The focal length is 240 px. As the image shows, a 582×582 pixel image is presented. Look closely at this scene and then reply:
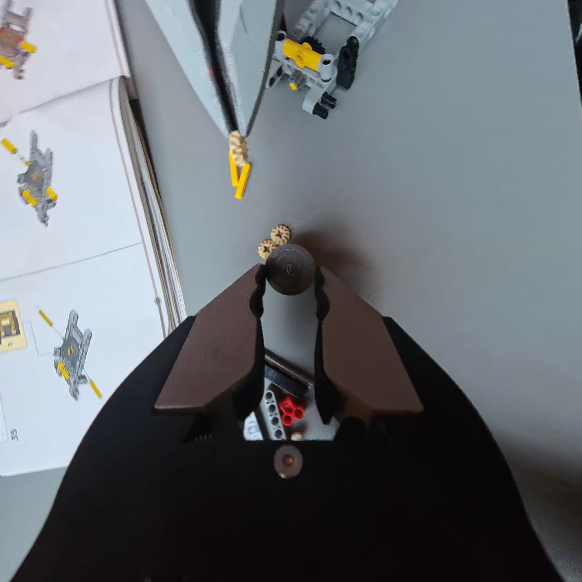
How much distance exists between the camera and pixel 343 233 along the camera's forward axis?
0.16 metres

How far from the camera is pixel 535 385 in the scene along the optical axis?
0.453 feet

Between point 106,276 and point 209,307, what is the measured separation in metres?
0.13

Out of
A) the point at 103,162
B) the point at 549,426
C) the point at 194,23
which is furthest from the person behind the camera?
the point at 103,162

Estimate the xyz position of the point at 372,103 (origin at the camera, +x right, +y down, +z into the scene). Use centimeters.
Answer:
(5.1, -11.7, 15.2)

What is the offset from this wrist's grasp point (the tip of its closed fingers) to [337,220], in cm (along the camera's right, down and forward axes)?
(3.0, -3.0, 0.4)

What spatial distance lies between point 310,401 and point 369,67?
0.705 ft

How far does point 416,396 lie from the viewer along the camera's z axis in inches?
2.61

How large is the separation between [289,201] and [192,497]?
153mm

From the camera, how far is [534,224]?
0.14m

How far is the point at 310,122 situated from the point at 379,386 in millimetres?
164

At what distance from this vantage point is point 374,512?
1.70 inches

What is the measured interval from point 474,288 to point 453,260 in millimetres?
20

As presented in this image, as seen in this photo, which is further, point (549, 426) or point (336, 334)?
point (549, 426)

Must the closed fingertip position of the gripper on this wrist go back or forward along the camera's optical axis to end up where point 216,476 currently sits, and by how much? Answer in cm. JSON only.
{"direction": "back", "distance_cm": 10.5}

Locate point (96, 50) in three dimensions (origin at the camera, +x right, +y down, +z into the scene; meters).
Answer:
(-0.142, -0.176, 0.179)

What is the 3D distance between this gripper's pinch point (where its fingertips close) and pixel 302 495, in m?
0.12

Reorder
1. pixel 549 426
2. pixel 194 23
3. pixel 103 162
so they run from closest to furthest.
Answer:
pixel 194 23, pixel 549 426, pixel 103 162

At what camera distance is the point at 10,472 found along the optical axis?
0.641 ft

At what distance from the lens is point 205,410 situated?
2.48 inches

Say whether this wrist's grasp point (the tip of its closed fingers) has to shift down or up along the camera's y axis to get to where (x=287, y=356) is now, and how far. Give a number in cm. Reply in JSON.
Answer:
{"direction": "down", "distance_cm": 5.8}

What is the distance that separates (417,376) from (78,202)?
9.28 inches

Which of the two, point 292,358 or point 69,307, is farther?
point 69,307

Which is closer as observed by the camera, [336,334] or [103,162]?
[336,334]

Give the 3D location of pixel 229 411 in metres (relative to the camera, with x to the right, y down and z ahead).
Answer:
(-0.017, 0.033, 0.067)

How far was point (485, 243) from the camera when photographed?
0.468 ft

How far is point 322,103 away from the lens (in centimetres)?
14.7
